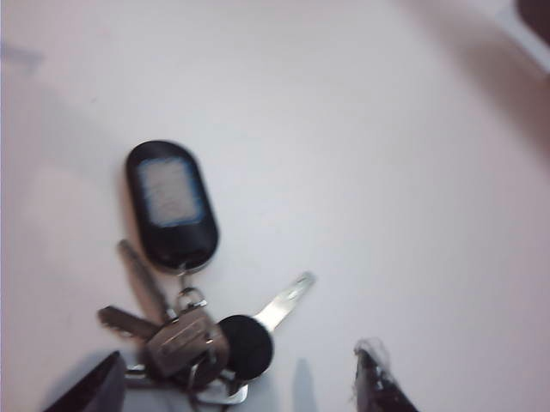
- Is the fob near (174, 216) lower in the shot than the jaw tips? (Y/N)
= N
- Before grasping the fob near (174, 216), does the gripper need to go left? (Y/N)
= Y
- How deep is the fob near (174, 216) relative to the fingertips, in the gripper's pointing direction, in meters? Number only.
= 0.09
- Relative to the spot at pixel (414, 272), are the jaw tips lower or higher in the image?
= lower
